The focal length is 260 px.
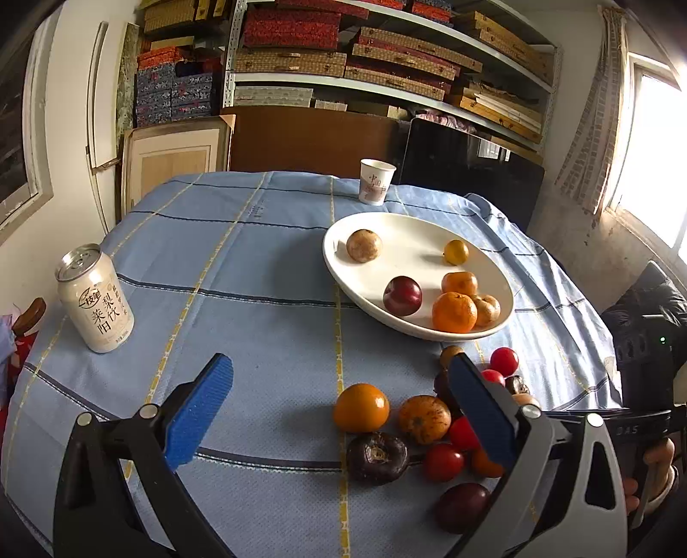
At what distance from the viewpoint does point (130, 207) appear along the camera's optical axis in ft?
3.52

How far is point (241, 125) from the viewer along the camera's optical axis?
3.524ft

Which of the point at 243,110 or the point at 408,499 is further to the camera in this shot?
the point at 243,110

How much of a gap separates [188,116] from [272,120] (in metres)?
0.50

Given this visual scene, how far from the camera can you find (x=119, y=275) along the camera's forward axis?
0.816 feet

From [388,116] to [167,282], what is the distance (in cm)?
133.9

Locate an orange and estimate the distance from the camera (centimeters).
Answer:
(360, 407), 16.5 centimeters

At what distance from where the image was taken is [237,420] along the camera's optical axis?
0.17 metres

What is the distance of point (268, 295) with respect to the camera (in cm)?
27.9

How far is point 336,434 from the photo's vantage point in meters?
0.18

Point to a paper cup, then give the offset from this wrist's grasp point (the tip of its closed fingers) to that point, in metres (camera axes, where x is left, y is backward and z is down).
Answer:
(377, 180), offset (-0.074, -0.361, -0.236)

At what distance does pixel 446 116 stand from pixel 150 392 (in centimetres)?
163.4

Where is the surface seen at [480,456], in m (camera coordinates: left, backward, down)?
(-0.104, -0.143, 0.128)

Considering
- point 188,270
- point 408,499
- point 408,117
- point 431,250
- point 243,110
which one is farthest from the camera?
point 408,117

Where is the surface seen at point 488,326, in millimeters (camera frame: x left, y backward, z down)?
(-164, -255, 48)

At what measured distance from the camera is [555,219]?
123.3 cm

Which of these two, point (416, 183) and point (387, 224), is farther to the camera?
point (416, 183)

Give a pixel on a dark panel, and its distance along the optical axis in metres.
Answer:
[472, 171], 1.223 metres

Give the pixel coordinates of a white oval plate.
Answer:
[335,257]

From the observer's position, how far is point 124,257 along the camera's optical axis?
0.27 metres

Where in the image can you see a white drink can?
[97,300]

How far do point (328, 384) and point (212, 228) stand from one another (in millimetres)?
297
